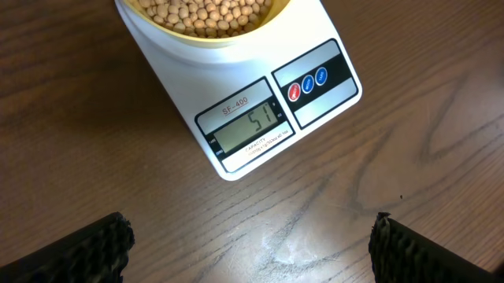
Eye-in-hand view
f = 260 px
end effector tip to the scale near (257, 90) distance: 13.7 cm
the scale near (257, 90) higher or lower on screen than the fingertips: higher
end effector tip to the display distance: 12.7 cm
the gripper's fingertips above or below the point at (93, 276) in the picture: above
